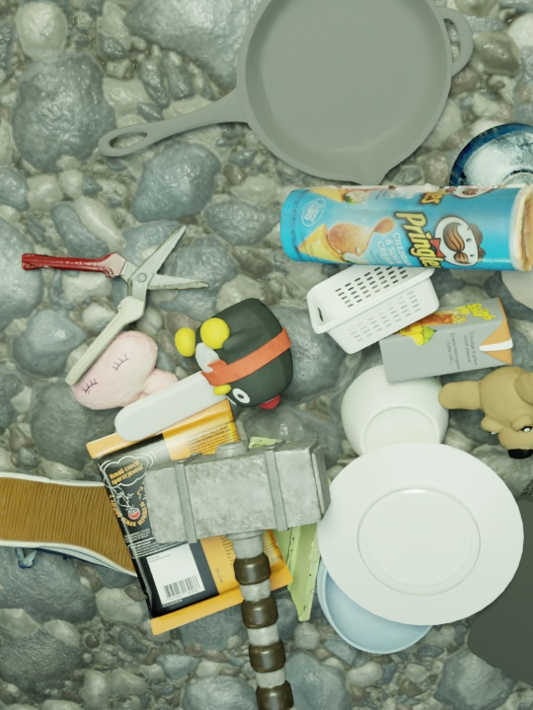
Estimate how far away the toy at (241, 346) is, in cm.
91.5
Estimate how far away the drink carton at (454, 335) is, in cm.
91.0
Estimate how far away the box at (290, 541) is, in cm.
102.0
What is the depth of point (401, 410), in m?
0.92
